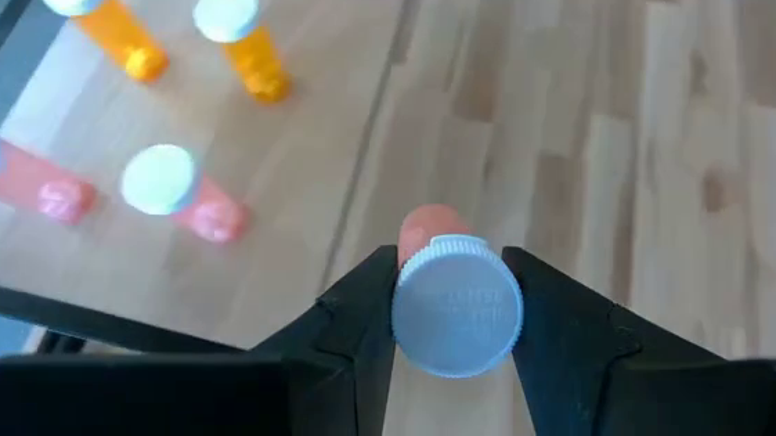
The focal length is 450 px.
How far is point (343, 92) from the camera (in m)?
0.248
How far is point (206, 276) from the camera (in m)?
0.213
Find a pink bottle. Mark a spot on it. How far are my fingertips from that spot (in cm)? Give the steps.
Where the fingertips would meet: pixel (458, 269), depth ~ 11.0 cm
Pink bottle: pixel (15, 177), depth ~ 18.4 cm
Forward = object depth - fingertip depth = 18.4 - 11.0 = 7.4 cm
Right of the fingertips ~ -17.7 cm
Down from the fingertips ~ -2.4 cm
Total distance = sqrt(forward**2 + right**2 + down**2) = sqrt(7.4**2 + (-17.7)**2 + (-2.4)**2) = 19.3 cm
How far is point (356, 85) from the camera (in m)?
0.249
